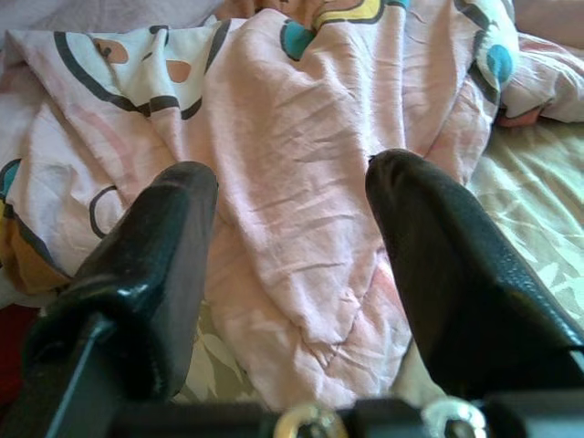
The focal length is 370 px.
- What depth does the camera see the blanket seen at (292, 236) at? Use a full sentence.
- As far as I can tell, the blanket seen at (292, 236) is 23.7 cm from the camera.
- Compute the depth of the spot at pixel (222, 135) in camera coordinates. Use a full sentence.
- Along the camera's viewing axis, the spot at pixel (222, 135) is 26.5 cm out.
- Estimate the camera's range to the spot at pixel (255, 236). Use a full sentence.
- The spot at pixel (255, 236) appears at a camera distance of 23.7 cm.
